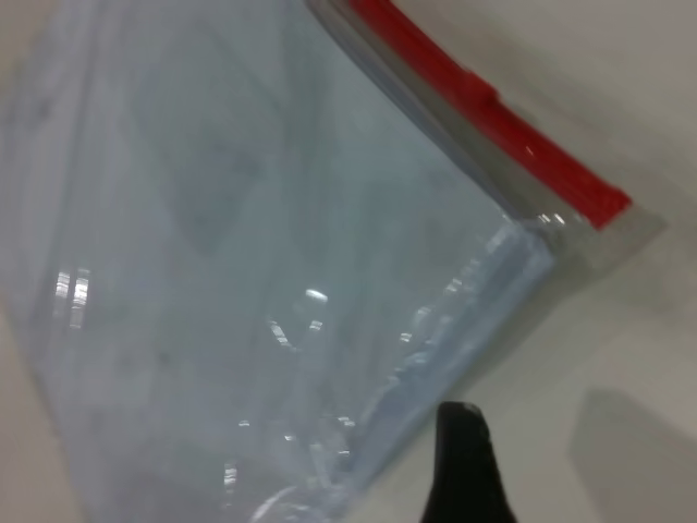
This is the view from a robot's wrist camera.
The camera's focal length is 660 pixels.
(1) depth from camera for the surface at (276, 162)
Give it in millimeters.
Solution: about 250 mm
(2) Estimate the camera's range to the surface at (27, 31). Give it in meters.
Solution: about 0.371 m
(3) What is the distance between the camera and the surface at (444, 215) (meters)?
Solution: about 0.205 m
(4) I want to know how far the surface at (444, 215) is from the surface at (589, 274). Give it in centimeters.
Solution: about 4.6 cm
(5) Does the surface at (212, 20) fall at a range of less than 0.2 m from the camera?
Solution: no
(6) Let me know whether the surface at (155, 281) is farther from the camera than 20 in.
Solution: no
